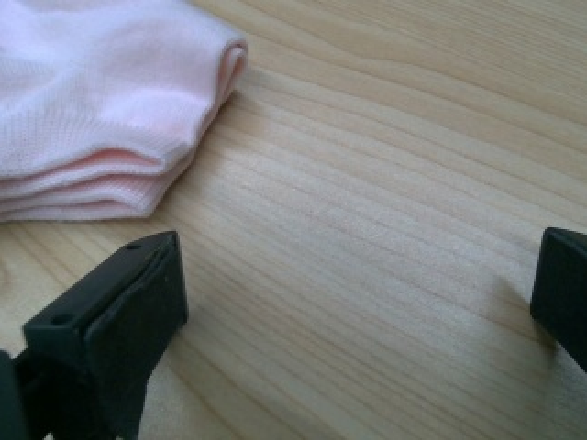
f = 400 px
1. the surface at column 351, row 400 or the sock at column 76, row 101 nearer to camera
the surface at column 351, row 400
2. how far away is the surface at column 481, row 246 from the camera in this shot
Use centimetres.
10.6 cm
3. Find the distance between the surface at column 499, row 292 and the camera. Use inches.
4.0 in
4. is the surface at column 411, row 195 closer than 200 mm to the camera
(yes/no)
yes
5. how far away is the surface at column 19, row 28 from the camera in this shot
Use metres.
0.128 m
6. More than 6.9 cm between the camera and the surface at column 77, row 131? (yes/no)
yes
